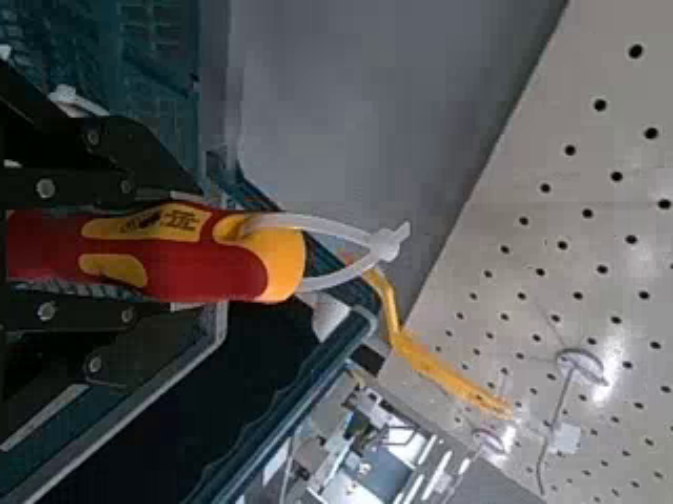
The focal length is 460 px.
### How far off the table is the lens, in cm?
29 cm

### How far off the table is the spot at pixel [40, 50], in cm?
16 cm

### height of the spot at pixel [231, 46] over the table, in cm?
15 cm

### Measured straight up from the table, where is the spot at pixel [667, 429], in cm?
4 cm

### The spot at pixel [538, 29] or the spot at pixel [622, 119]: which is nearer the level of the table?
The spot at pixel [538, 29]

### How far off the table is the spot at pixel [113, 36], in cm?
15 cm

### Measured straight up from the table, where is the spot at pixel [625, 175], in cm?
4 cm

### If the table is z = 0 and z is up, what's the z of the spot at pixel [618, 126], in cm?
4 cm

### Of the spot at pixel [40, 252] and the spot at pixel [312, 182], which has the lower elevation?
The spot at pixel [312, 182]

